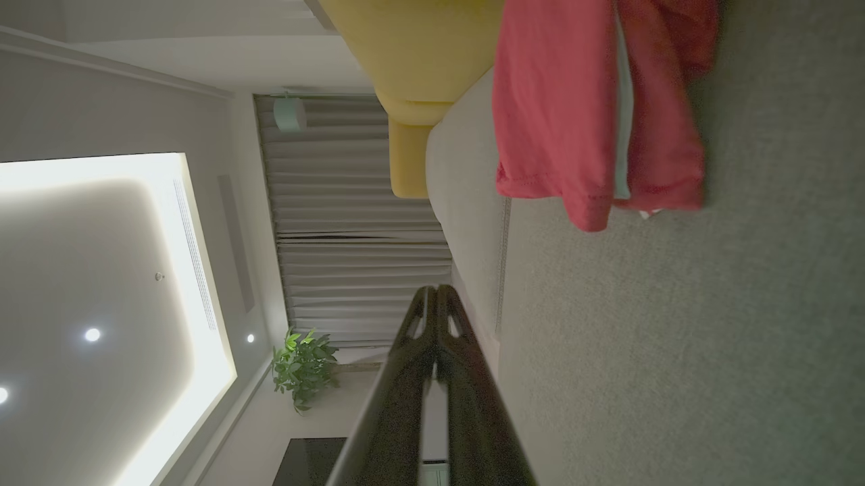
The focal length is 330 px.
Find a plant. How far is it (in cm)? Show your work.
Pixel: (301, 365)
Opposite edges: (302, 340), (305, 410)
Apparent size = sqrt((305 - 302)^2 + (410 - 340)^2) = 70 px
True size: about 70.8 cm
Depth = focal length * true size / apparent size = 330 * 70.8 / 70 = 333.8 cm
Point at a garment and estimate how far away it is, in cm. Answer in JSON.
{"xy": [557, 76], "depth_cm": 15.9}
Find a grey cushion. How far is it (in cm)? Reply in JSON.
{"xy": [470, 206], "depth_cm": 69.9}
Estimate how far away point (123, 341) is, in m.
2.268
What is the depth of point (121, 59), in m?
1.800
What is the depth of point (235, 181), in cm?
343.1
